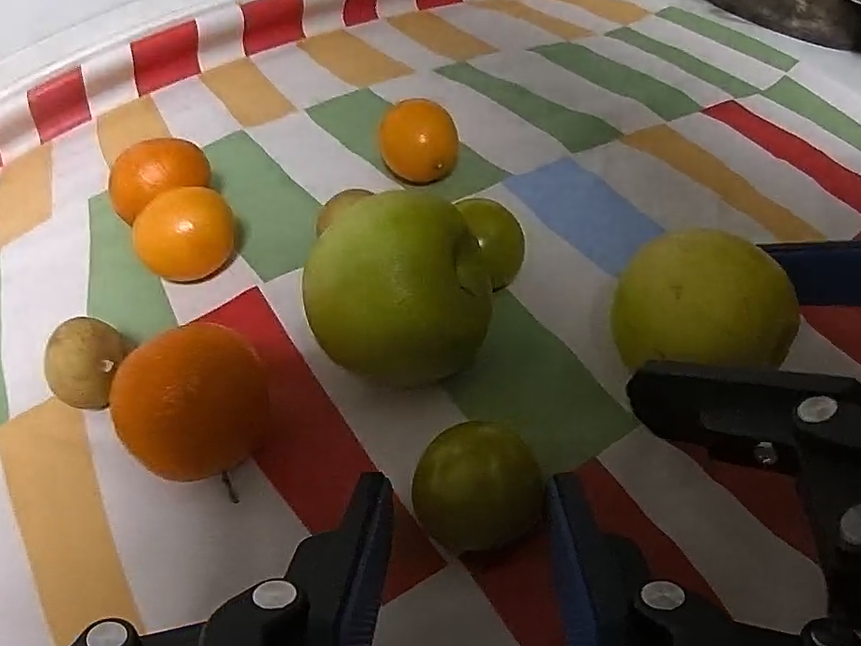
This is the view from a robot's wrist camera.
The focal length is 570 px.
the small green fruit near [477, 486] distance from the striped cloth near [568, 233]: 11.6 cm.
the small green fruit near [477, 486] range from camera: 11.3 cm.
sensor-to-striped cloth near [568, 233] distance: 20.0 cm.
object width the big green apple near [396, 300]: 4.6 cm.
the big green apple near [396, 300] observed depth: 12.7 cm.
